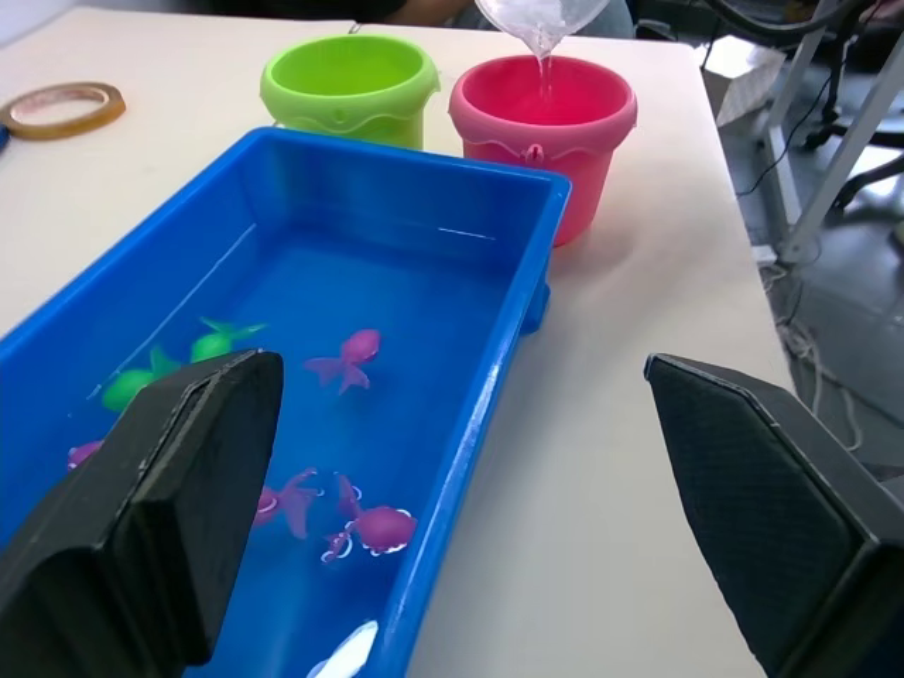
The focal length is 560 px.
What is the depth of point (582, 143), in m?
0.325
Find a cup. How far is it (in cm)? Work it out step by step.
Pixel: (321, 98)
Edge pixels: (264, 70), (428, 97)
Size in the image = sqrt((428 - 264)^2 + (97 - 70)^2) = 166 px
True size ≈ 10.9 cm
Depth = focal length * true size / size in the image = 560 * 10.9 / 166 = 36.8 cm
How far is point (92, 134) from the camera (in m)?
0.526
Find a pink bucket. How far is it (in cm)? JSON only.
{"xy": [567, 133], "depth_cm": 32.0}
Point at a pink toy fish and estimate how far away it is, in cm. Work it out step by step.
Pixel: (359, 349)
Edge pixels: (321, 383), (378, 350)
Size in the image = sqrt((378 - 321)^2 + (383 - 350)^2) = 66 px
True size ≈ 3.4 cm
Depth = focal length * true size / size in the image = 560 * 3.4 / 66 = 28.8 cm
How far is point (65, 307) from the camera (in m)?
0.237
